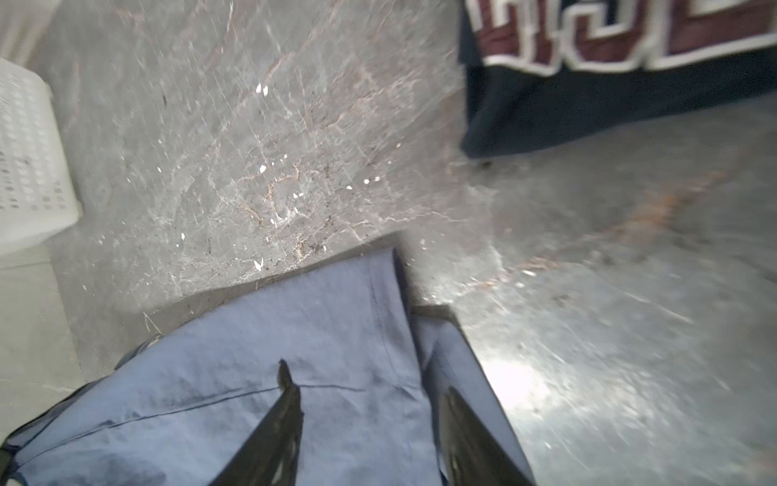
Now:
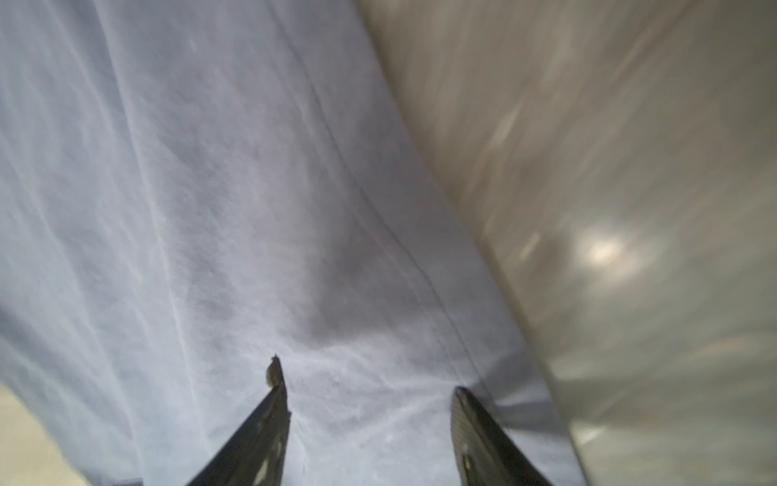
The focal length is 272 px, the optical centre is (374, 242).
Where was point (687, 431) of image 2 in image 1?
out of view
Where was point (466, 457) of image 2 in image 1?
on the gripper
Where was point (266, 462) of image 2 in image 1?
on the gripper
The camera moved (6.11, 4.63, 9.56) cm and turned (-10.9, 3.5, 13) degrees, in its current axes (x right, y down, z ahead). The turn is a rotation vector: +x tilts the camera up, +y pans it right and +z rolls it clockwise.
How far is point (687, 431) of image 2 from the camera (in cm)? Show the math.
Same point in image 1: out of view, so can't triangulate
Depth by eye ≈ 7.3 cm
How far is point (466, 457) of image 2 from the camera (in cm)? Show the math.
Same point in image 1: it moves with the camera, so can't triangulate
Depth by eye ≈ 8.5 cm
